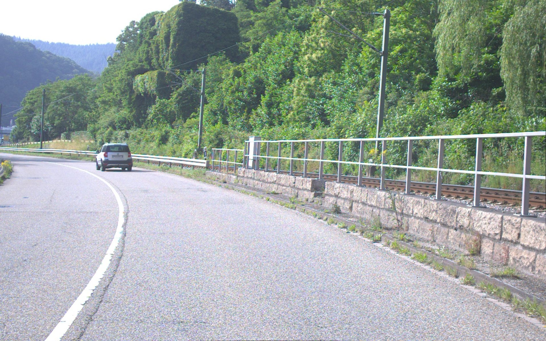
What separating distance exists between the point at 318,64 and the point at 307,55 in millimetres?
6245

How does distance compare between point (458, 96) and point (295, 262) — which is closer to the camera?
point (295, 262)

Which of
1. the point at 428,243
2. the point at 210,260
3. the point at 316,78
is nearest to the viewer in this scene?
the point at 210,260

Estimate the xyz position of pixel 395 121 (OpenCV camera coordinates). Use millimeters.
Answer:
(5510, -2007, 43040)

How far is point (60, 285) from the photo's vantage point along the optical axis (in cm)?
1097

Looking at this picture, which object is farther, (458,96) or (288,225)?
(458,96)

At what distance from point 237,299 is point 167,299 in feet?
2.36

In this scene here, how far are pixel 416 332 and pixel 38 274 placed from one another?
5387 millimetres

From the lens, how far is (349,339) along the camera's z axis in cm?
796

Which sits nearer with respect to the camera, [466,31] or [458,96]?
[466,31]

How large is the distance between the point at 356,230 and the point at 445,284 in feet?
22.9

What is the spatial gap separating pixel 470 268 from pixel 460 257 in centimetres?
106

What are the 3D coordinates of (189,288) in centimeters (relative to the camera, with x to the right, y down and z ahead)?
(-90, 134, 1080)

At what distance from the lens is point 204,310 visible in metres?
9.38

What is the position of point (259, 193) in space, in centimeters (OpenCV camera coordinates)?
(-36, 83, 3084)

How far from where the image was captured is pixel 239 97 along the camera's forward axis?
7589cm

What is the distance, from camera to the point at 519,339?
8.06 meters

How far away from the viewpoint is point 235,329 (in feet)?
27.4

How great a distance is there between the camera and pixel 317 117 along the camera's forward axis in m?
64.3

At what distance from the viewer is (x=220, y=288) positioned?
423 inches

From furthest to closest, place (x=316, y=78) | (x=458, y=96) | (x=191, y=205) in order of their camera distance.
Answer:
1. (x=316, y=78)
2. (x=458, y=96)
3. (x=191, y=205)

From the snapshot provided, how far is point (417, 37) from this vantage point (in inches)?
2011

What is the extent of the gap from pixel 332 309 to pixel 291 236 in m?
7.53
